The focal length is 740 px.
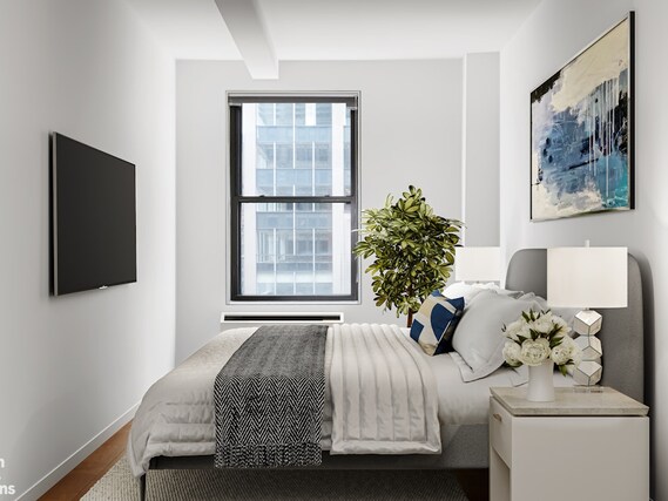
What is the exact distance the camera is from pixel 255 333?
4.58 m

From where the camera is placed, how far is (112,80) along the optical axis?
475cm

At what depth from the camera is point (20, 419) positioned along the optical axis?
3332 mm

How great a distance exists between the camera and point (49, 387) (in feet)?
12.1

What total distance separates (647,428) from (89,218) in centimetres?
303

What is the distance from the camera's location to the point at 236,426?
3.13 m

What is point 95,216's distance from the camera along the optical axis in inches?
167

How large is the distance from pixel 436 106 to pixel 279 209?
1.72 m

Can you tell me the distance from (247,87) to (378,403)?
421cm

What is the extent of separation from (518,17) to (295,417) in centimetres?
355

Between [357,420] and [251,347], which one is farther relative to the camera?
[251,347]

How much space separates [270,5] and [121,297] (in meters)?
2.21

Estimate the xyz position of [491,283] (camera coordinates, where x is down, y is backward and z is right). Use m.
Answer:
(0.26, -5.73, 1.23)

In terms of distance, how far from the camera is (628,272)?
3.17 meters

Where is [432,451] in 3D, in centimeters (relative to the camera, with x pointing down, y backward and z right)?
(86, -317, 42)

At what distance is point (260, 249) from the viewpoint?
691cm

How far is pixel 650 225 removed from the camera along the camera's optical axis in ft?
10.5

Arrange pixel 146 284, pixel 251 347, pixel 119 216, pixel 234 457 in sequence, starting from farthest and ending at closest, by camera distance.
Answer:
pixel 146 284
pixel 119 216
pixel 251 347
pixel 234 457

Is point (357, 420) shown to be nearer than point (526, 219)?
Yes

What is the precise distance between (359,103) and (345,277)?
1.61 metres

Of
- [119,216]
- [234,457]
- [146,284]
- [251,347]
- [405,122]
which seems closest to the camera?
[234,457]

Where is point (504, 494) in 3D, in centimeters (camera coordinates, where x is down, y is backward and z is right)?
(103, -312, 72)
